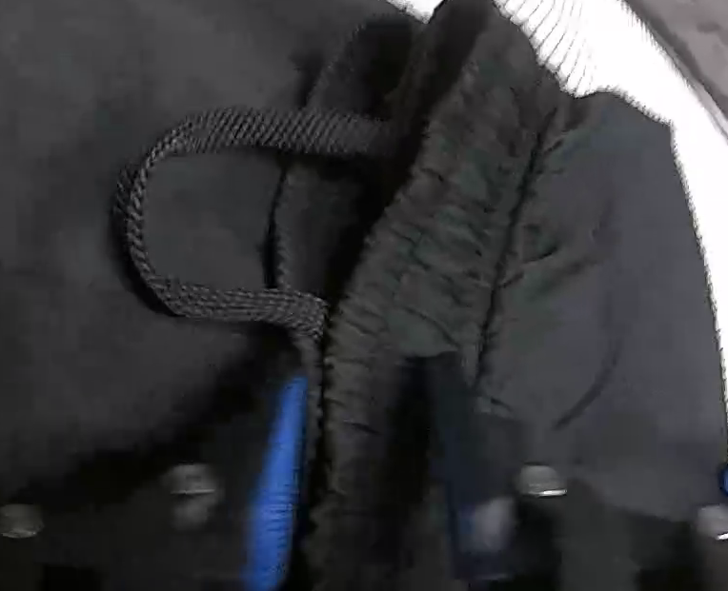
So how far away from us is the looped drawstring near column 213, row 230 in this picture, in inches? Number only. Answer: 6.1
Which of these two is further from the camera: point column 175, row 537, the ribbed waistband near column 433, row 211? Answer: ribbed waistband near column 433, row 211
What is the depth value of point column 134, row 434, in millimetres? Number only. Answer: 129
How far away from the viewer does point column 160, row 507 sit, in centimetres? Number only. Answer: 7.3
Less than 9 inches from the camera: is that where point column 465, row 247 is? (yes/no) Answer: Yes
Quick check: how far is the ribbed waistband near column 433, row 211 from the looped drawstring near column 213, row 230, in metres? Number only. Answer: 0.059
